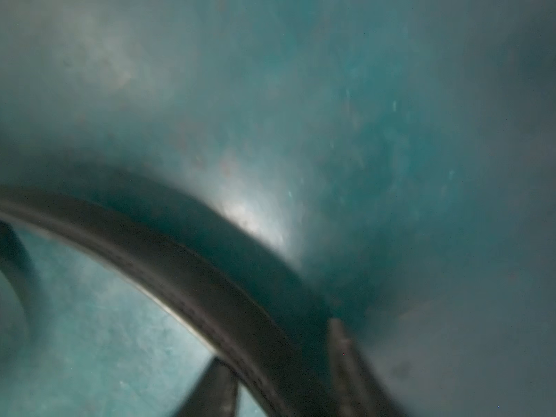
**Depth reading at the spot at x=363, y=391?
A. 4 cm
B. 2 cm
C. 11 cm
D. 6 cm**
D

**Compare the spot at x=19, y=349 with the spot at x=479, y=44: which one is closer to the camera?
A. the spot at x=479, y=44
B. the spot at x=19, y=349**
A

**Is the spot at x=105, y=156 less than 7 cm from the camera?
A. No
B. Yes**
A

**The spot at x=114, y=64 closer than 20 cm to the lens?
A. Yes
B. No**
A

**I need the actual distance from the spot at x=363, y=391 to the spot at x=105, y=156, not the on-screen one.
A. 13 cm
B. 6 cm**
A

